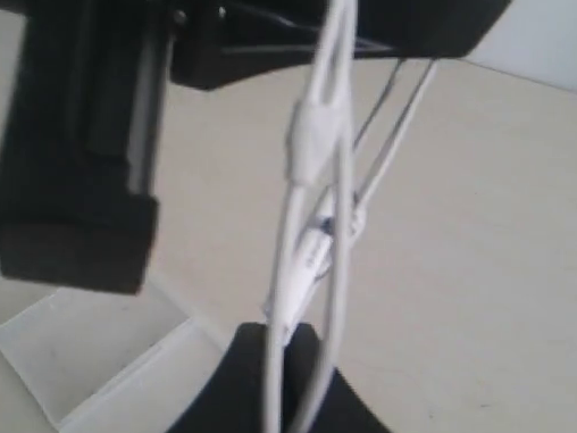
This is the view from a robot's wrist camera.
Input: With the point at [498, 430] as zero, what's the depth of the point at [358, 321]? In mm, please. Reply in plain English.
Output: The point at [358, 321] is 55 mm farther back.
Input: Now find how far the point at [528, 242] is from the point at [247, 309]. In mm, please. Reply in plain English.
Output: About 218 mm apart.
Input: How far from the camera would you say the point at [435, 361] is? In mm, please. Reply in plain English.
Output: Around 368 mm.
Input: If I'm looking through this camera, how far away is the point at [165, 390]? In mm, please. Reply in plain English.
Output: Roughly 363 mm.
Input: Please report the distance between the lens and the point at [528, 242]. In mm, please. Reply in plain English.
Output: Approximately 431 mm.
